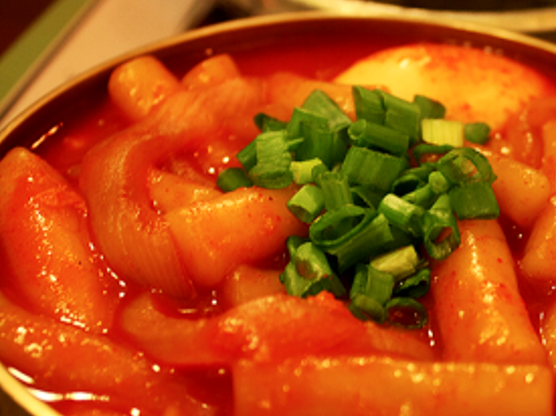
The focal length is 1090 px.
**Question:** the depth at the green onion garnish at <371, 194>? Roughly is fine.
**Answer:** 26 cm

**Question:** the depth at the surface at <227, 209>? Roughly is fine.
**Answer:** 25 cm

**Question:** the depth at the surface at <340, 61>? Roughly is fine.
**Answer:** 34 cm

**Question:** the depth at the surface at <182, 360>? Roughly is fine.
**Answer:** 23 cm

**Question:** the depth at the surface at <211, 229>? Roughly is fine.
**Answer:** 24 cm

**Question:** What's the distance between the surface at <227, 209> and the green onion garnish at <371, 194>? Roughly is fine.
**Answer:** 3 cm

